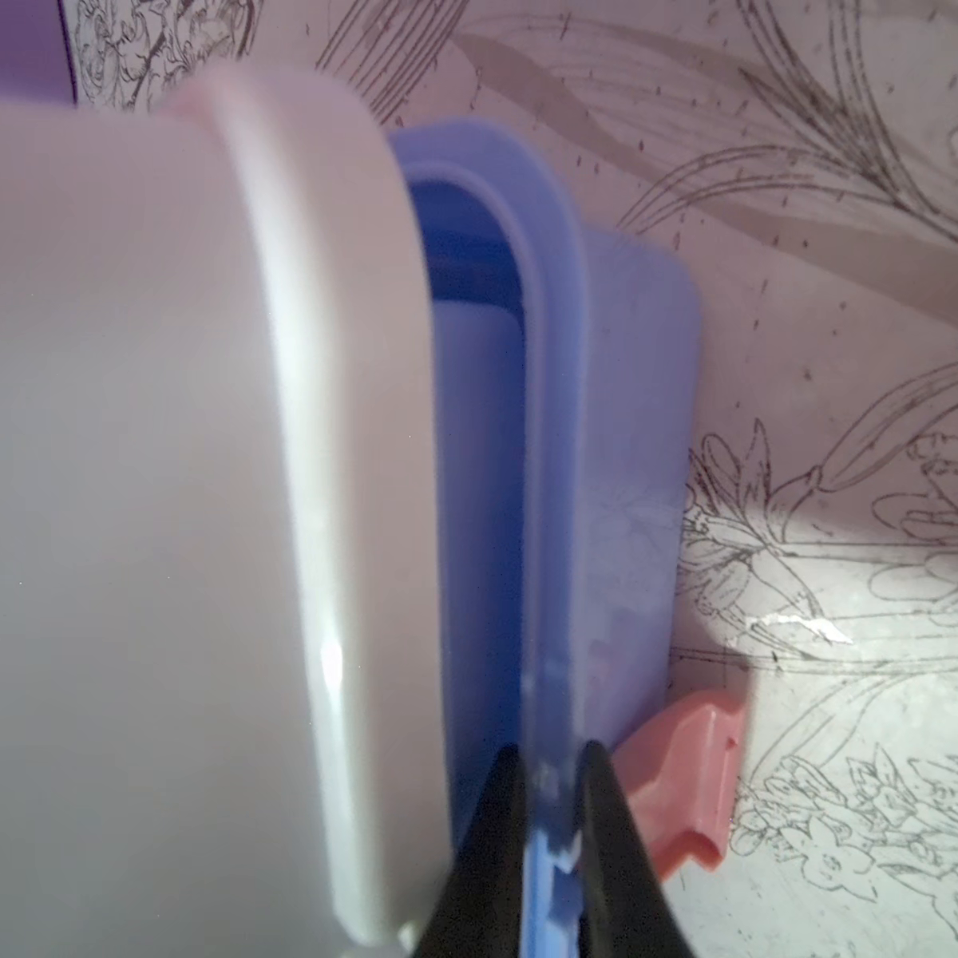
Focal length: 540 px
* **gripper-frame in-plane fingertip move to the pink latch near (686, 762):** right 3.2 cm, then down 2.7 cm
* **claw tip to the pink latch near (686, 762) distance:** 4.7 cm
